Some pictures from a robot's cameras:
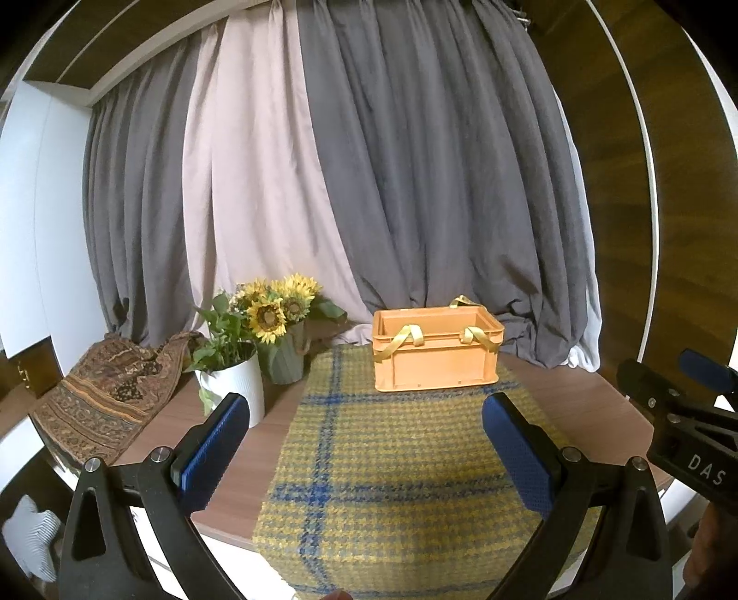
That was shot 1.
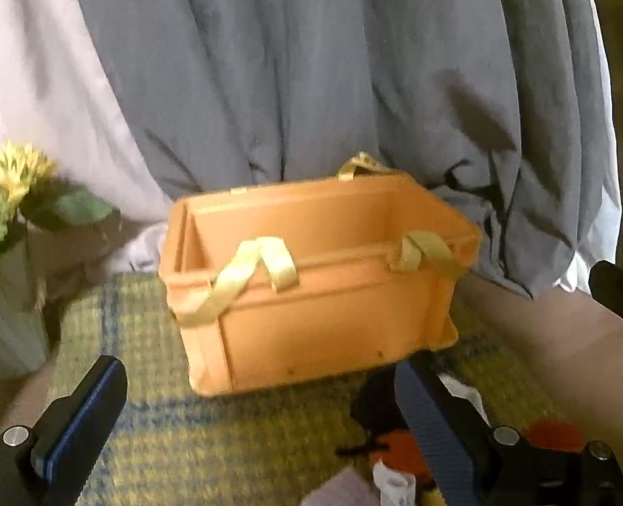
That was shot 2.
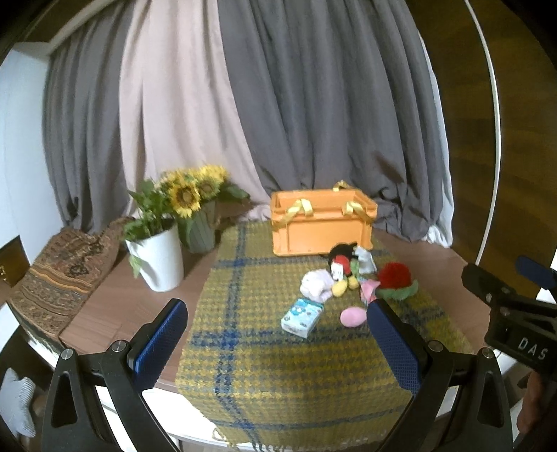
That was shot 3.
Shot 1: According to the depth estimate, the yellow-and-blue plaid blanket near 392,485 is 36.9 cm from the camera.
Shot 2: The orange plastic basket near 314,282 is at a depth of 30.2 cm.
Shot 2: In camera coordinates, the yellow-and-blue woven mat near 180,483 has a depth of 24.9 cm.
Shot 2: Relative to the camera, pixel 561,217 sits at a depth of 41.3 cm.
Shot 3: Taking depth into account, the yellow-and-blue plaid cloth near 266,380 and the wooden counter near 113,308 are 43.1 cm apart.
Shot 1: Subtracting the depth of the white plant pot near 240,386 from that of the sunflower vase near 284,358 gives 18.5 cm.
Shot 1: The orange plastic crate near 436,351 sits 58.7 cm from the camera.
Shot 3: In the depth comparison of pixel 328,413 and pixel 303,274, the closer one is pixel 328,413.
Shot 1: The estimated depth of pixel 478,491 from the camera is 33.1 cm.
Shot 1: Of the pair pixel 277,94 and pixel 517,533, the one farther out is pixel 277,94.
